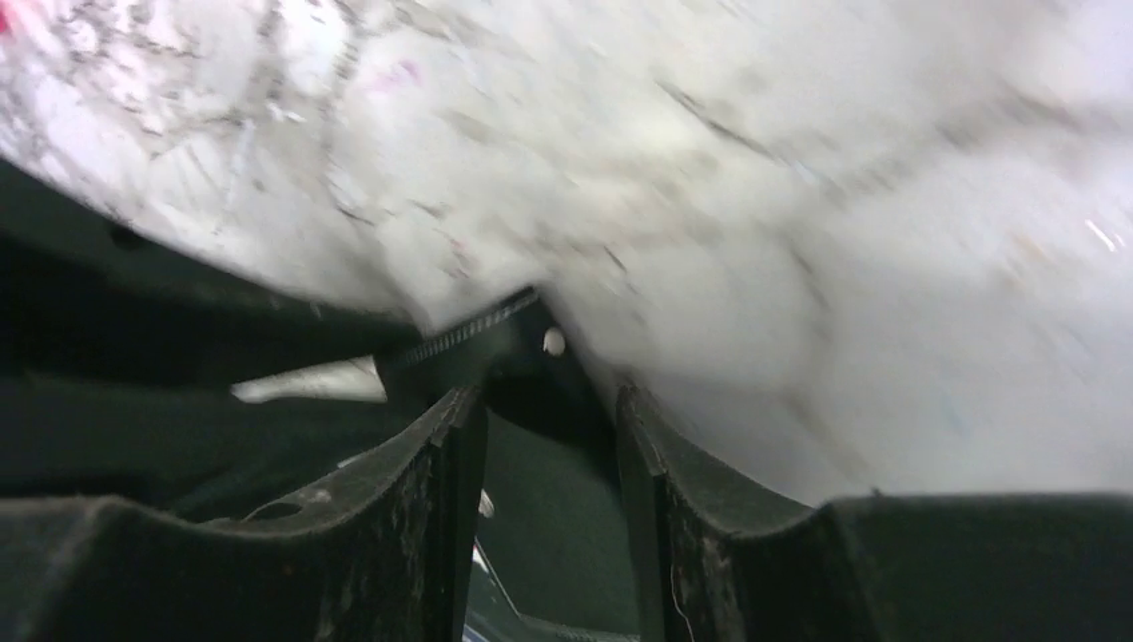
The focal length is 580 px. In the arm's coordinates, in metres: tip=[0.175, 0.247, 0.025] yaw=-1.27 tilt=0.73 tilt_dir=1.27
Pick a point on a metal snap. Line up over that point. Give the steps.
Metal snap: pixel (555, 343)
Going straight down, the gripper lands at: (555, 393)
Error right in the picture ≈ -0.003 m
Error up in the picture ≈ 0.011 m
Picture right, in the arm's axes = (cos(yaw), sin(yaw)) = (cos(-1.27), sin(-1.27)) = (0.296, -0.955)
Picture up, in the arm's axes = (-sin(yaw), cos(yaw)) = (0.955, 0.296)
Move = error right × picture right + error up × picture up = -0.003 × (0.296, -0.955) + 0.011 × (0.955, 0.296) = (0.010, 0.006) m
New position = tip + move = (0.175, 0.247) + (0.010, 0.006) = (0.185, 0.253) m
Distance to move = √(0.010² + 0.006²) = 0.012 m
Lined up already (within 0.02 m)? 0.012 < 0.02, so yes
